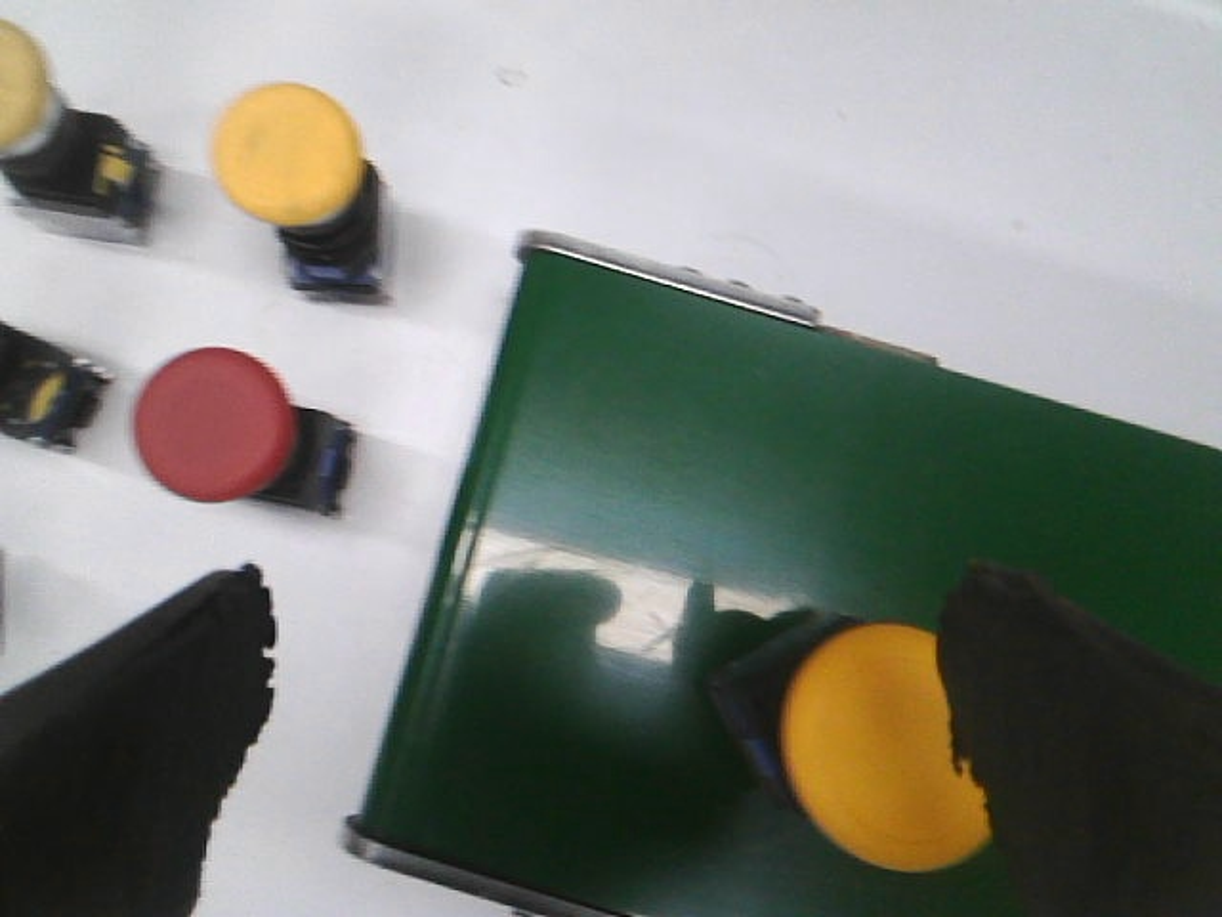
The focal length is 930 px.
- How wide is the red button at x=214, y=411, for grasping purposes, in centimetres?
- It measures about 3.6 centimetres.
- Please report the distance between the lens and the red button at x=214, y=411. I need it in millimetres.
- 227 millimetres, roughly.
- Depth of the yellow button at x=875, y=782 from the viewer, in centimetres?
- 16.0 centimetres.
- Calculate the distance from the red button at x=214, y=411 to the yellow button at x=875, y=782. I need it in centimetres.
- ~16.8 centimetres
